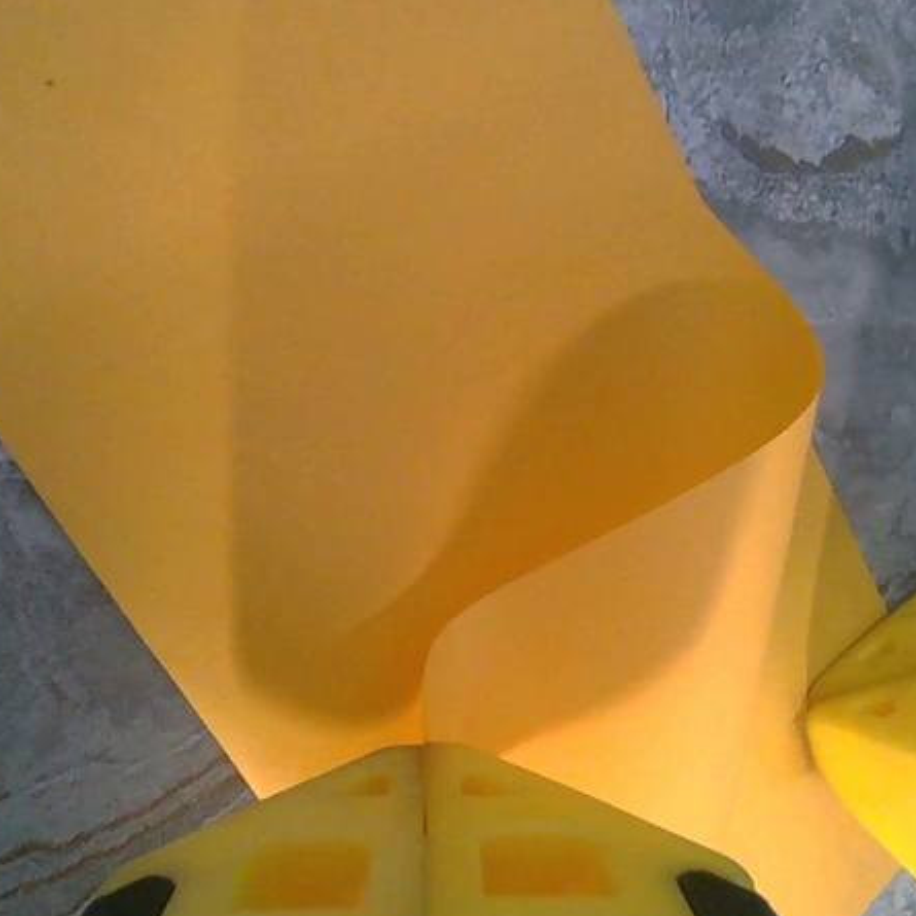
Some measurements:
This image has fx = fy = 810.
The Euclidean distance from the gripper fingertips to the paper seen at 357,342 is 0.052 m.
